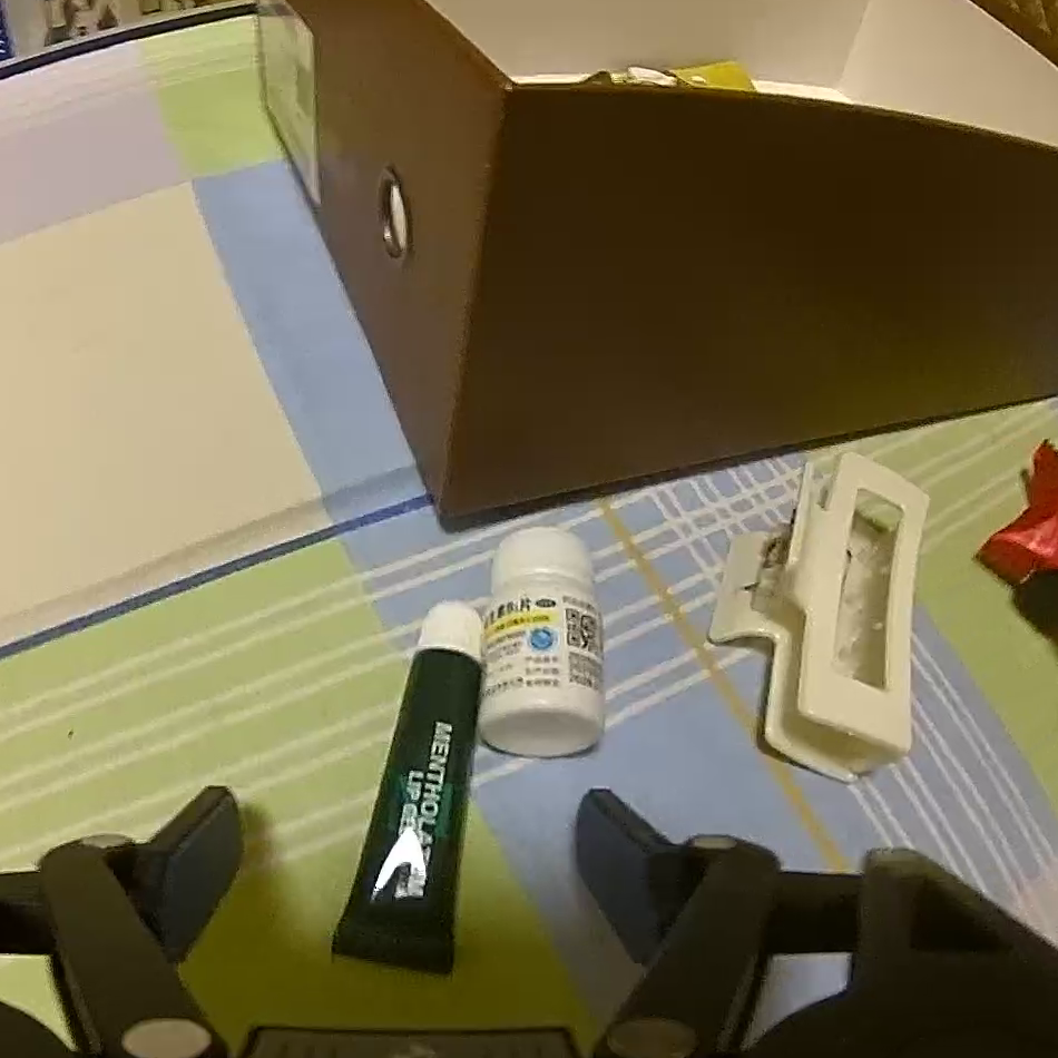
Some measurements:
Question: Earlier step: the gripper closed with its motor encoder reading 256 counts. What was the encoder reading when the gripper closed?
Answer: The encoder read 256 counts when the gripper closed.

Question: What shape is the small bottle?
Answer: A short cylinder

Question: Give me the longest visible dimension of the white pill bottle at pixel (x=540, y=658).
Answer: Physically, the white pill bottle at pixel (x=540, y=658) is about 5.2 centimeters in length.

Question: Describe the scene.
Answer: A dark green Mentholatum tube, a small white bottle and a pale plastic clip lie on a patterned cloth in blue, green and cream. A large brown open box stands behind them, and part of something red shows at the right edge. Dark gripper jaws are visible at the bottom.

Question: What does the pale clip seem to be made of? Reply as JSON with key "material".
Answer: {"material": "plastic"}

